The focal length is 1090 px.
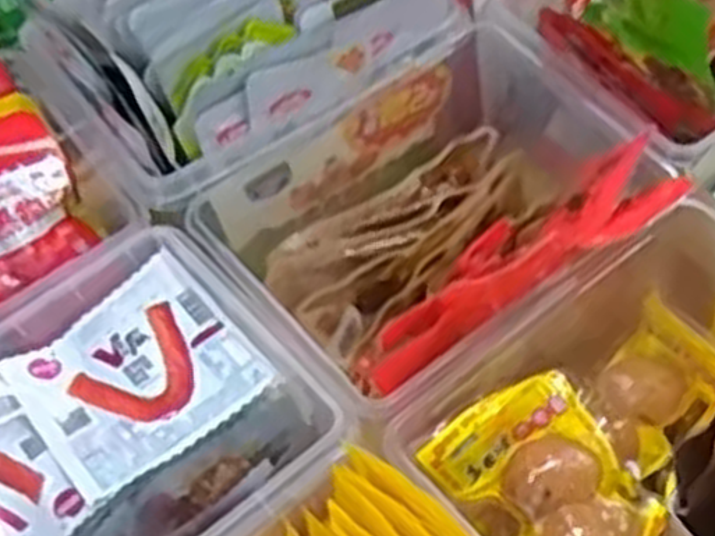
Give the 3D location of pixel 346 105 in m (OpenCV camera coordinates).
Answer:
(-0.003, -0.082, 0.586)

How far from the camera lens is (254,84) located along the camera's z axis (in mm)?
557

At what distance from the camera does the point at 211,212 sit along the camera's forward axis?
0.570 meters

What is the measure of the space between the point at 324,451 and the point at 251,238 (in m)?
0.193

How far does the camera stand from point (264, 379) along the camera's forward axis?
1.647 feet

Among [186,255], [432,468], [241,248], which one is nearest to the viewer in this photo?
[432,468]

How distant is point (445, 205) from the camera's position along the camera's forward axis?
1.968 ft

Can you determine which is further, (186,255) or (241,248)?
(241,248)

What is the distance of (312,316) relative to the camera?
59.3 centimetres

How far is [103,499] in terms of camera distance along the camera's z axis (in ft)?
1.572

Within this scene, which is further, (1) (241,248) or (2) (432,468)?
(1) (241,248)

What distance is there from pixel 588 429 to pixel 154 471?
0.193m

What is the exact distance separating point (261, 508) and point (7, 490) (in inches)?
4.63

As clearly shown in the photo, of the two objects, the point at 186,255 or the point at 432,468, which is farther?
the point at 186,255

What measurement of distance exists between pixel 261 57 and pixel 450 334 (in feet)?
0.573

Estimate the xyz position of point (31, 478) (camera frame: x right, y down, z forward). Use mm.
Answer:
(-138, 93, 498)

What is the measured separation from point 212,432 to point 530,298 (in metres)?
0.153

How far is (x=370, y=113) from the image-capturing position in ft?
1.974

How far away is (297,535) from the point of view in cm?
45.3

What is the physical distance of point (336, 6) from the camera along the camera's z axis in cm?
59.2

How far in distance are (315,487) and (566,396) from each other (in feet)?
0.399

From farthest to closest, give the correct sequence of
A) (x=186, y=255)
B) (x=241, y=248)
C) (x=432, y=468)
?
(x=241, y=248), (x=186, y=255), (x=432, y=468)

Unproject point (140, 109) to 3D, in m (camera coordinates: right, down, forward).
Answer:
(-0.102, -0.075, 0.577)
